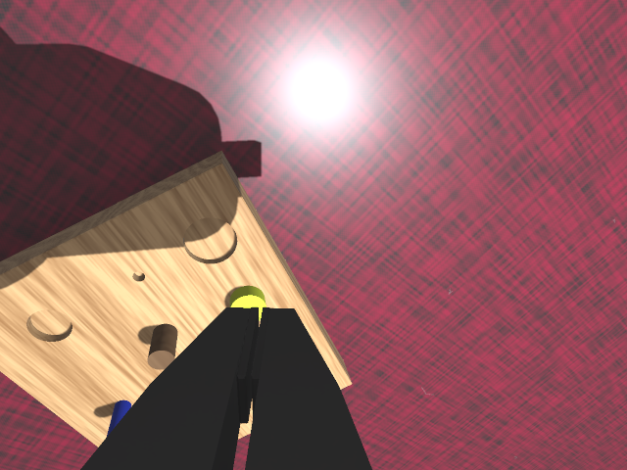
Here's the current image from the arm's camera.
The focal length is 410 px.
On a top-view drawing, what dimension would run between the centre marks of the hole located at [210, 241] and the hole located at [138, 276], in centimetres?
3.2 cm

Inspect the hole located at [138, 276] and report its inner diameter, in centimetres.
0.5 cm

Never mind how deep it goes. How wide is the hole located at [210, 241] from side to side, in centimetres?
2.1 cm

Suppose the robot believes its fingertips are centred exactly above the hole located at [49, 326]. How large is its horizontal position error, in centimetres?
9.1 cm

